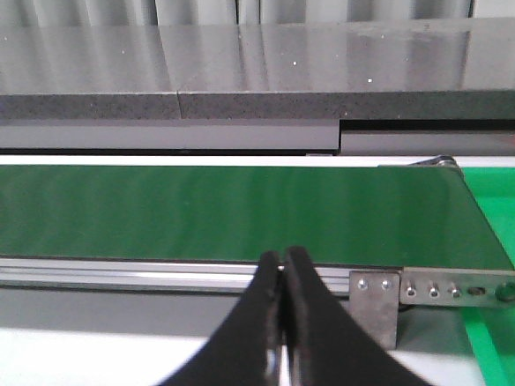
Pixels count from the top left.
Operator: Measure the sideways offset of the metal bracket from the jaws. A rough figure will do. Reply in plain English.
Robot: Close to 6 cm right.
Operator: if the hand moves 9.9 cm straight ahead, does it still fall short of the metal bracket
Answer yes or no.
Robot: yes
